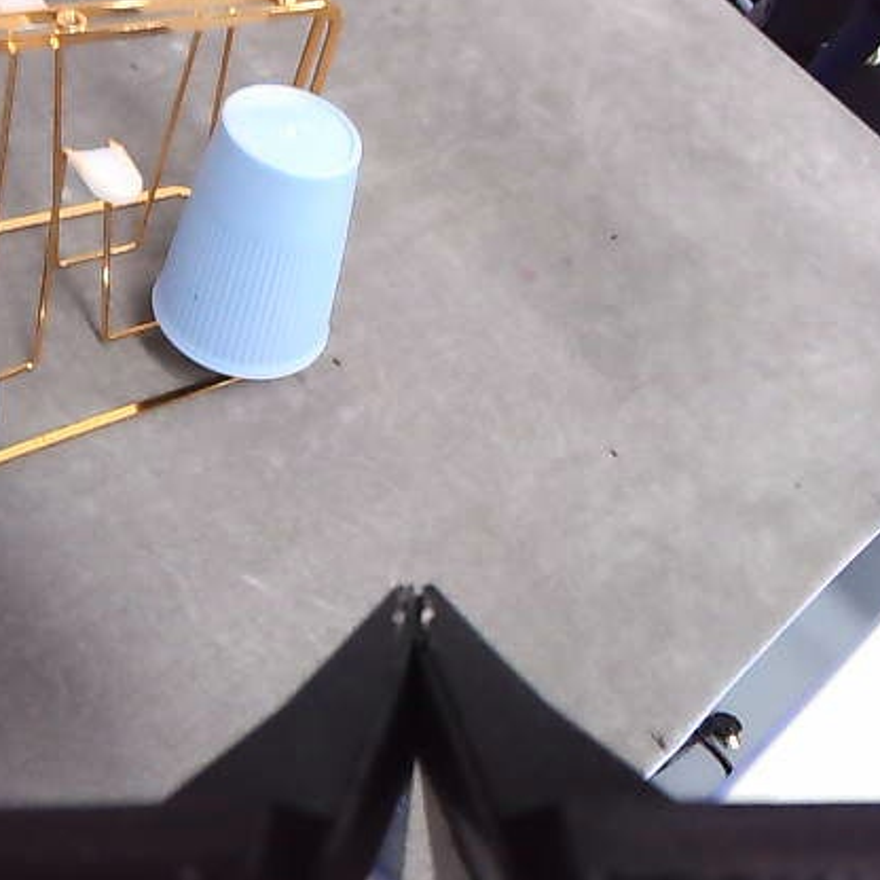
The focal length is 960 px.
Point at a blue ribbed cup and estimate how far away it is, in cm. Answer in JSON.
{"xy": [244, 290], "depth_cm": 41.2}
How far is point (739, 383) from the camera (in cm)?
61.5
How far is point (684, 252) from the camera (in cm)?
67.4
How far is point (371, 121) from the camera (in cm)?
64.4
